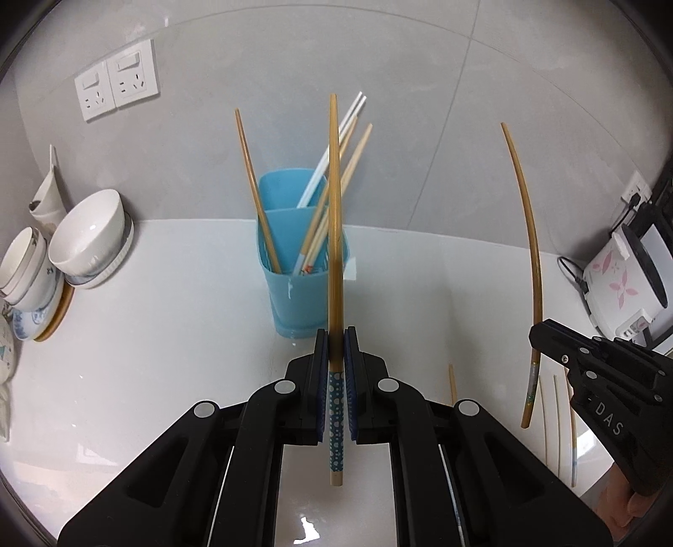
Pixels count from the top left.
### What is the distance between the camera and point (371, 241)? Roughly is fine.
42 centimetres.

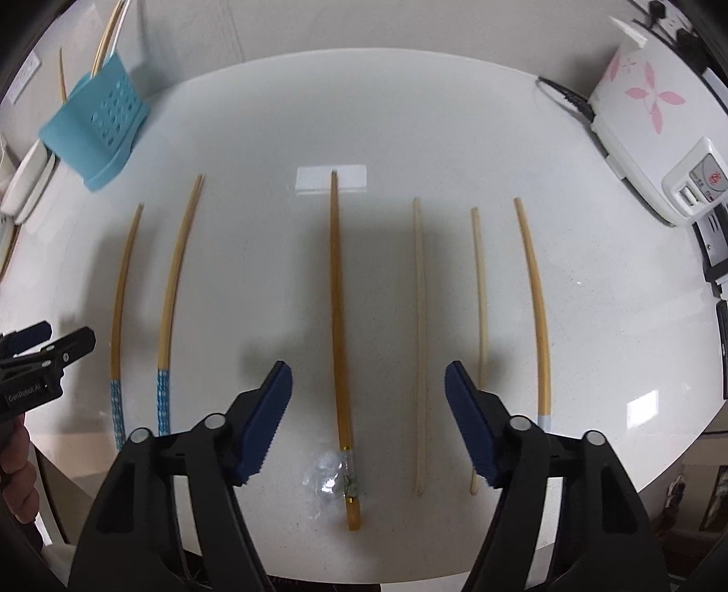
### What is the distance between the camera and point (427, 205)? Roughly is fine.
18 centimetres.

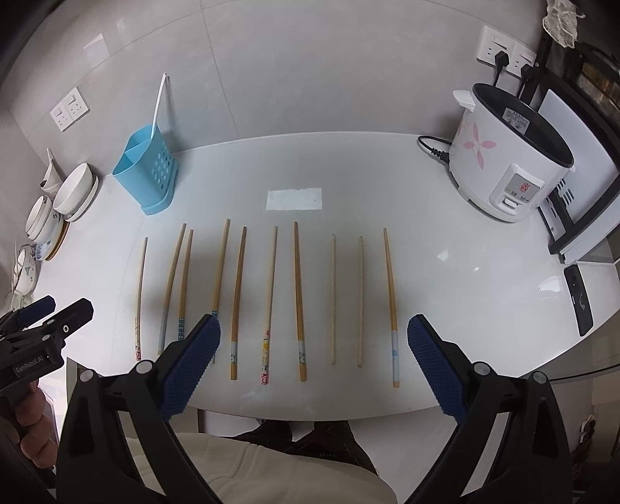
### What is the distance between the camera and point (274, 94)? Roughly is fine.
41 centimetres.

